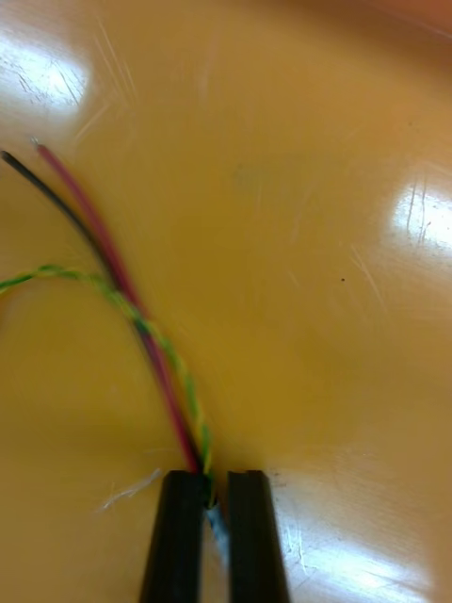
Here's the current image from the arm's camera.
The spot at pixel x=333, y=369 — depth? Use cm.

Approx. 10 cm

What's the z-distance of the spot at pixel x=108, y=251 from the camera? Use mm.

Approx. 91 mm

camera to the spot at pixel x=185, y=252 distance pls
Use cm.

Approx. 9 cm

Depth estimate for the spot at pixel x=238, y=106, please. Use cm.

Approx. 8 cm

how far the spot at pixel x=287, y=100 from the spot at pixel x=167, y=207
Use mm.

Approx. 37 mm

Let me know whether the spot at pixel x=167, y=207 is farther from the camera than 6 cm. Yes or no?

Yes

